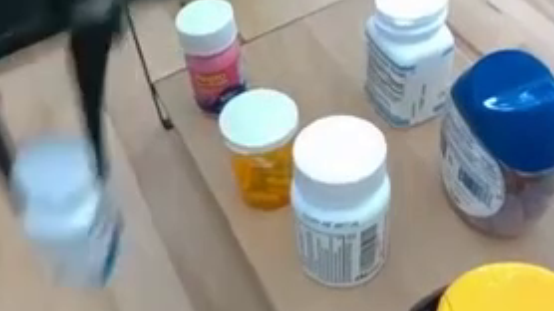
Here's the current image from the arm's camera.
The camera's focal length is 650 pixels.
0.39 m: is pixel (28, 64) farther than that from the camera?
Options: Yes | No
Yes
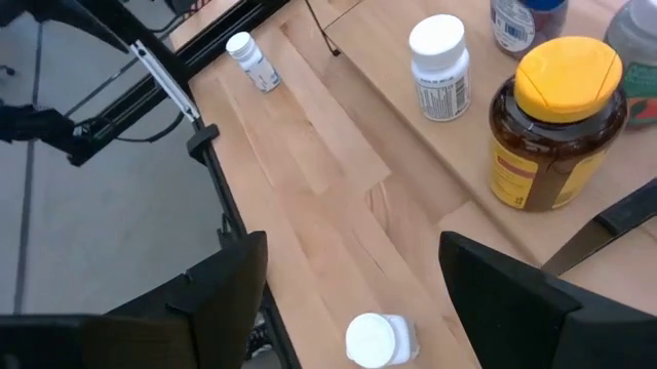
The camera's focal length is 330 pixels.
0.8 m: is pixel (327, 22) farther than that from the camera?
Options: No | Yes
No
